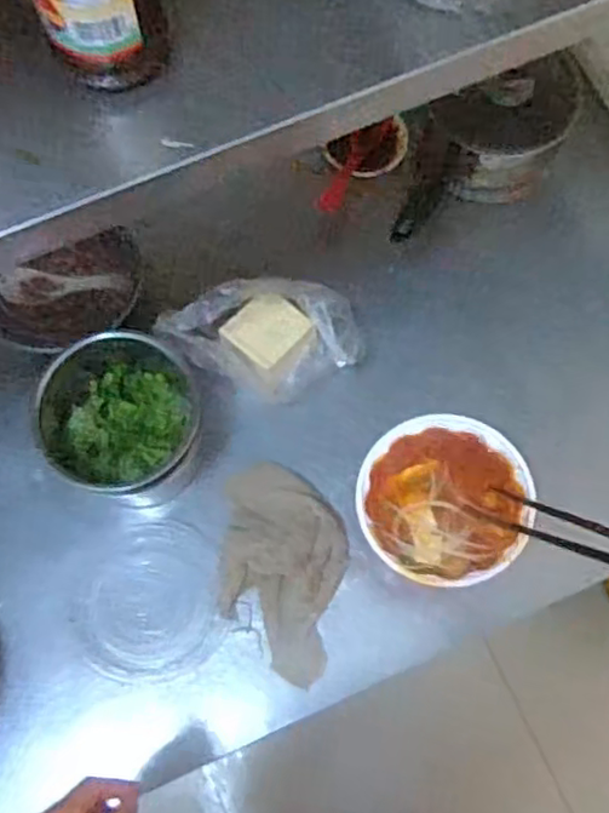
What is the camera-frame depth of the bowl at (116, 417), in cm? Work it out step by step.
Edges: (125, 330), (126, 501)
Actual span across the view ≈ 16.9 cm
Apparent span = √((126 - 125)² + (501 - 330)²) = 171 px
Focal length ≈ 780 px
Distance from the camera = focal length × actual span / apparent span = 780 × 16.9 / 171 = 77.1 cm
